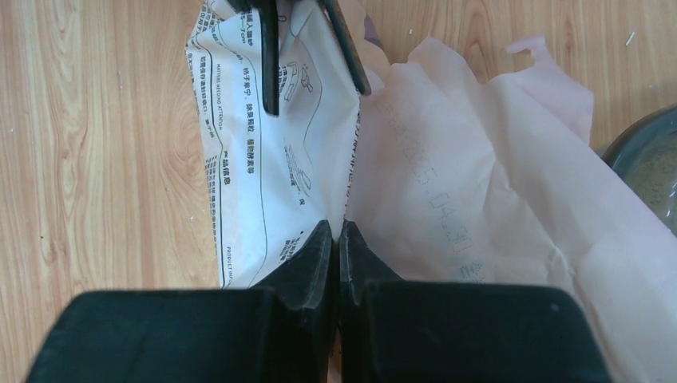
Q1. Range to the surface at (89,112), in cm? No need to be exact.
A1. 24 centimetres

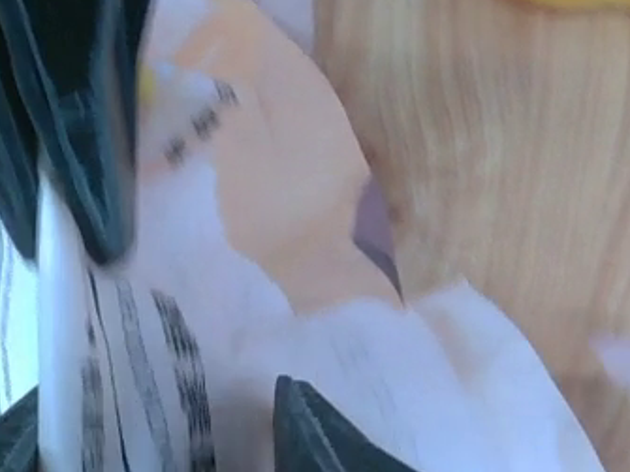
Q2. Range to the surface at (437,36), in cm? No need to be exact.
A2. 27 centimetres

